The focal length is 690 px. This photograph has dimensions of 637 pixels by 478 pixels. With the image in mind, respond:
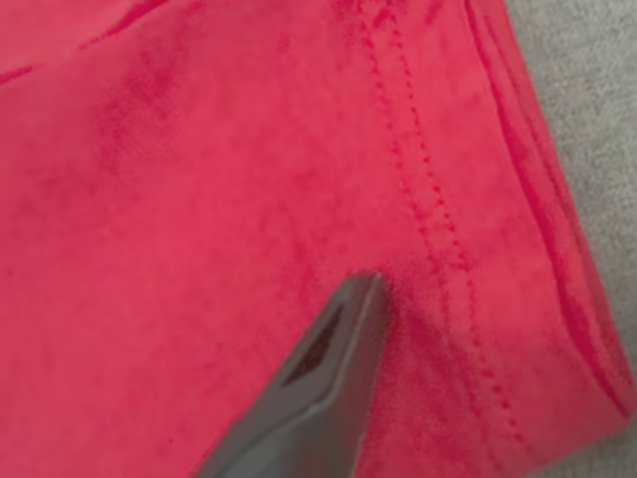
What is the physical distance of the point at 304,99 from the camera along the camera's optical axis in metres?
0.11

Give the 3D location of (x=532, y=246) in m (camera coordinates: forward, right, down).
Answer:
(0.093, 0.029, 0.001)

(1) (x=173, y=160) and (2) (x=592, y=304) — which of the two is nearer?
(2) (x=592, y=304)

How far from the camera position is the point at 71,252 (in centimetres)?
12.4

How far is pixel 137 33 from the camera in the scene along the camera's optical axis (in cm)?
12.4

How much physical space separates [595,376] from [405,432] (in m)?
0.03

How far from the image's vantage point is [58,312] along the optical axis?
0.402ft

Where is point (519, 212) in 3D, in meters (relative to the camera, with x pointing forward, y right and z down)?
(0.095, 0.027, -0.004)

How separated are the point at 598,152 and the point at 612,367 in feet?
0.10

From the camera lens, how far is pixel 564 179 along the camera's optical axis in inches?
3.65

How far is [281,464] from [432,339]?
0.03 metres

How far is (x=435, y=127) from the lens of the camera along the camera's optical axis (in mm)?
102

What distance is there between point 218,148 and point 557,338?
6.0 cm

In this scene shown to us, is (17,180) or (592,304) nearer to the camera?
(592,304)

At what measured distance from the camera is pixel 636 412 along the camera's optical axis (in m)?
0.08

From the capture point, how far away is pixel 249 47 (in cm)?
11.8

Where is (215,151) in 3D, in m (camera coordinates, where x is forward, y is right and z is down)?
(0.117, -0.015, -0.014)

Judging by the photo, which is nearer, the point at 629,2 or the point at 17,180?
the point at 629,2

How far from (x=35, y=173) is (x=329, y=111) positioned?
0.161 feet

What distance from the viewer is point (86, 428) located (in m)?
0.12
